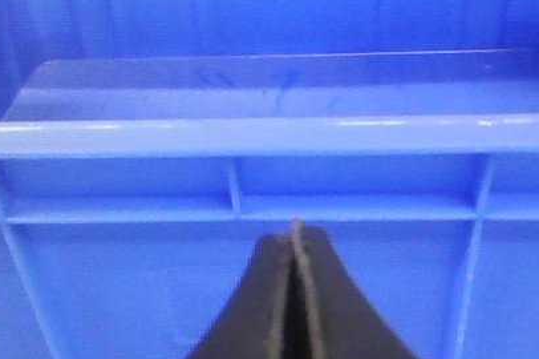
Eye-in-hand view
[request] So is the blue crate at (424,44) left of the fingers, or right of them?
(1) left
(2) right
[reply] (2)
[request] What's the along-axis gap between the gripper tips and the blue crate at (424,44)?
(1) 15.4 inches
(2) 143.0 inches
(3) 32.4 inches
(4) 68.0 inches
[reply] (1)
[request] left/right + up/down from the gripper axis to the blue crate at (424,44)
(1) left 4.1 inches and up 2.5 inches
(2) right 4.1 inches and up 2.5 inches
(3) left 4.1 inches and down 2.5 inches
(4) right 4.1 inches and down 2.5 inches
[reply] (4)
